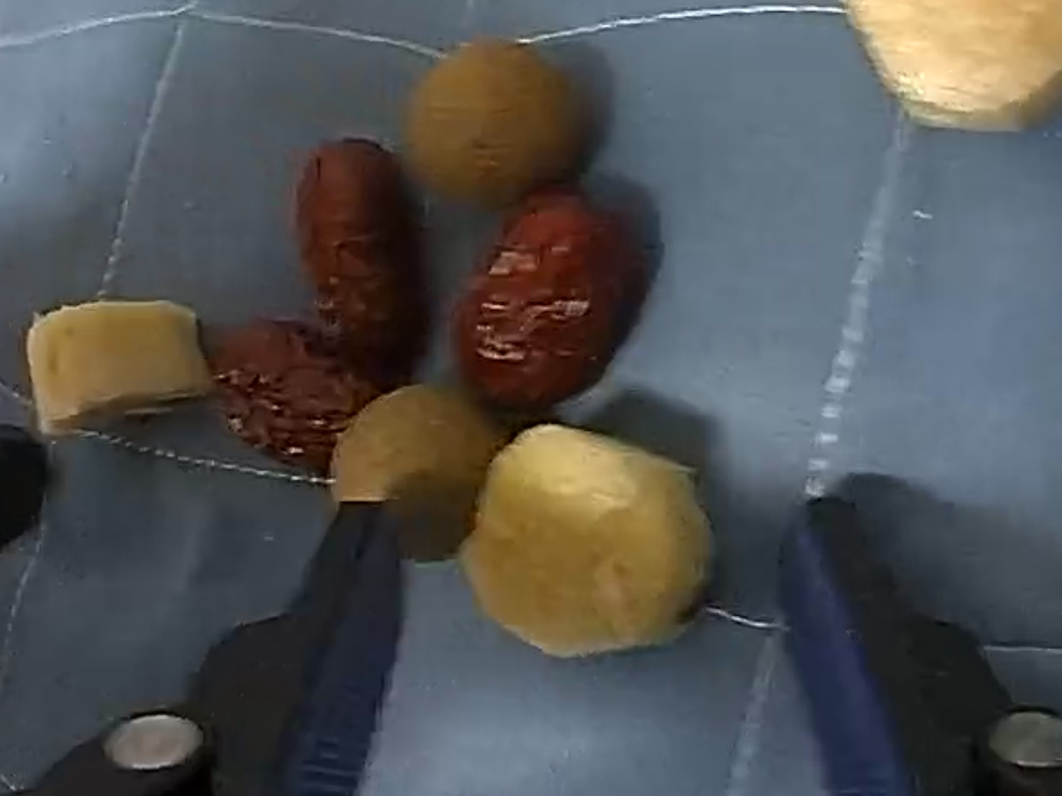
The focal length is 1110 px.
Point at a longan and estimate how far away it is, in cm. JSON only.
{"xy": [421, 457], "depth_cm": 12.9}
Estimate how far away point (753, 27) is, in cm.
13.9
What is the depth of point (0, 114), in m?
0.21
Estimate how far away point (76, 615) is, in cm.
16.2
